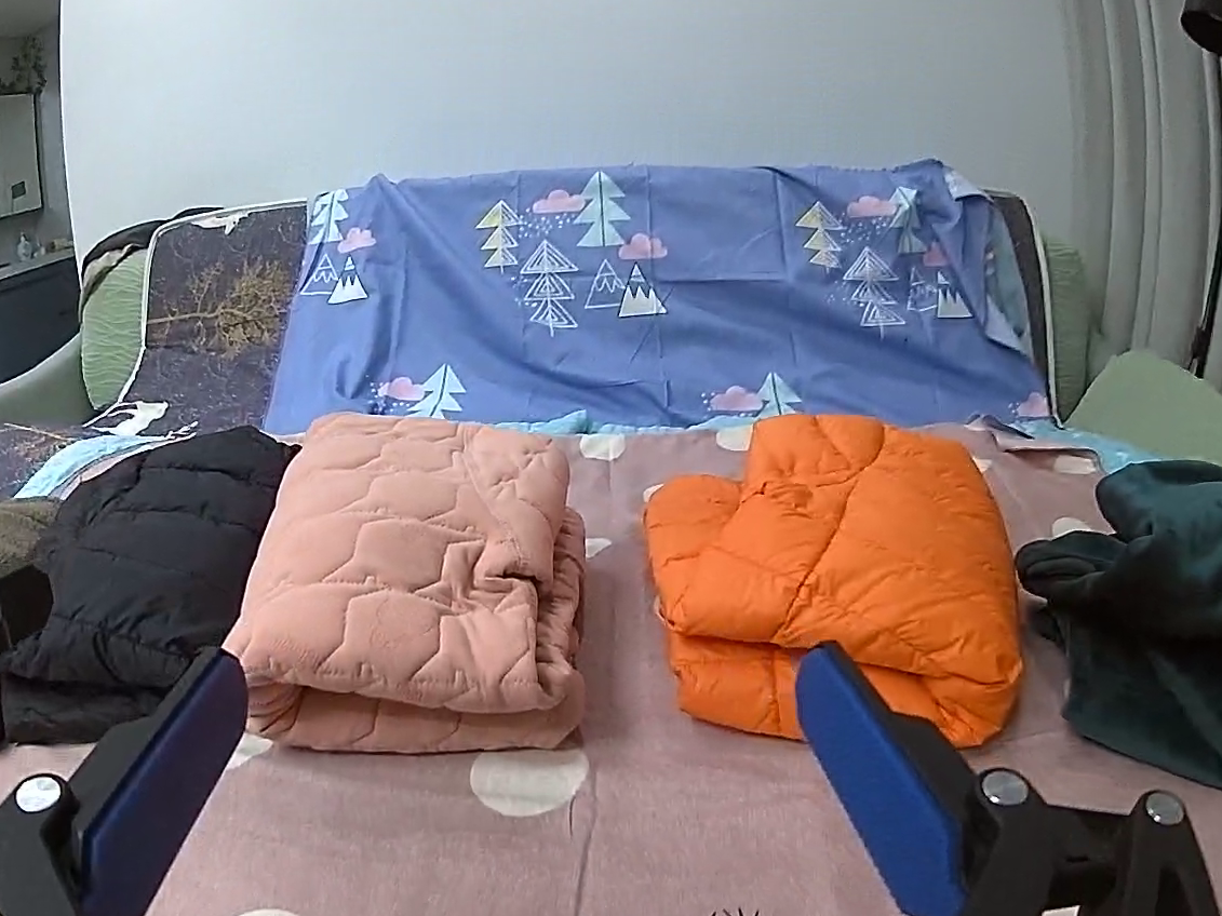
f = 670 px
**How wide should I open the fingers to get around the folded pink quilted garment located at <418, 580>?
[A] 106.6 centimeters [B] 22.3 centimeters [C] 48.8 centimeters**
B

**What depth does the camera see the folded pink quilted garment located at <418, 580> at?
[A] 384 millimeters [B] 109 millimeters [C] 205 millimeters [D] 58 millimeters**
A

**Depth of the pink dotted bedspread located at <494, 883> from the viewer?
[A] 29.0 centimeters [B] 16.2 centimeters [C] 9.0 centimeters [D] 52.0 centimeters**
A

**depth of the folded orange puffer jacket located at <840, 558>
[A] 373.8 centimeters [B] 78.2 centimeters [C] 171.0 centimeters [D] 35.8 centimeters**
D

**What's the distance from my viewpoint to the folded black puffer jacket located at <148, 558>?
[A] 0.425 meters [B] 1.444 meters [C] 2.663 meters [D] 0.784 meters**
A

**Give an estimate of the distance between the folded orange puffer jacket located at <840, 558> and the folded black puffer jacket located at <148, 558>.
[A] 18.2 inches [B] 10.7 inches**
A

